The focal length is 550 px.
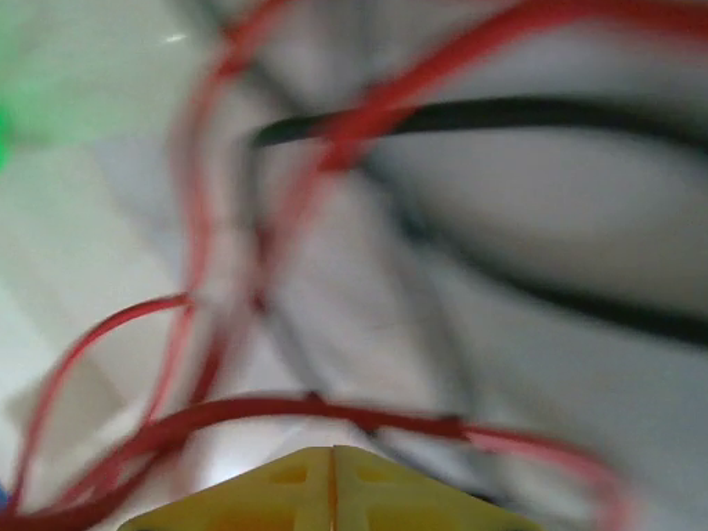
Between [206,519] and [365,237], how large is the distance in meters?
0.05

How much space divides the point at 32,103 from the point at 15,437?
44.8cm

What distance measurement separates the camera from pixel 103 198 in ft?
0.58

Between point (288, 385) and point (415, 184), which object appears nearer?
point (415, 184)

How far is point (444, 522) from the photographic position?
0.07 meters

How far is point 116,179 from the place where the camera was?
6.16 inches

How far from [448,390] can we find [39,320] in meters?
0.54

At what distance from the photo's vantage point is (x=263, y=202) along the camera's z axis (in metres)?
0.10

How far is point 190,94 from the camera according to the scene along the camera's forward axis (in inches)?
3.98

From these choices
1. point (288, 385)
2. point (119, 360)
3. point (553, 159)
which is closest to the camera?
point (553, 159)

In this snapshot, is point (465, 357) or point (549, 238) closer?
point (549, 238)

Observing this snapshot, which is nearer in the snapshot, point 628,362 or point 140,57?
point 628,362

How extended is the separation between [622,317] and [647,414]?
0.048 ft

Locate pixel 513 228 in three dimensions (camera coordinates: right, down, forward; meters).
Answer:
(0.019, -0.004, 0.066)

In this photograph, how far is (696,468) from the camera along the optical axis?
0.220ft

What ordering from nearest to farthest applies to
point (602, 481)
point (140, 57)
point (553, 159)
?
point (553, 159) < point (602, 481) < point (140, 57)

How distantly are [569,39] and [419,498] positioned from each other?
0.189 ft

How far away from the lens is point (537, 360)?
76 mm

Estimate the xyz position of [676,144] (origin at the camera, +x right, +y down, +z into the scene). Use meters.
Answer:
(0.028, -0.010, 0.049)

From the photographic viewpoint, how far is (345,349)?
0.376 feet

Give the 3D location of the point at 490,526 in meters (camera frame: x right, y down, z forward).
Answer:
(0.017, 0.032, 0.066)

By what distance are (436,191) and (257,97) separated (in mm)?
35

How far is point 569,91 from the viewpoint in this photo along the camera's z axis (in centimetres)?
5.2
